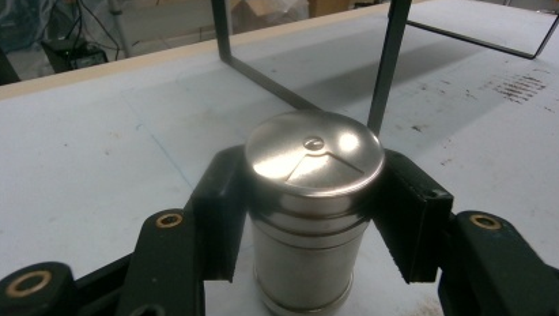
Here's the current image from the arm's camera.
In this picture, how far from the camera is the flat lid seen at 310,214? around 6.6 cm
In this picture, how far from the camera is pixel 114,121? around 23.7 cm
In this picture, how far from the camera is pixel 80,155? around 20.4 cm
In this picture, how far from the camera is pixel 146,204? around 17.2 cm
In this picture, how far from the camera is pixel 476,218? around 6.8 cm
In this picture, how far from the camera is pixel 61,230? around 15.7 cm
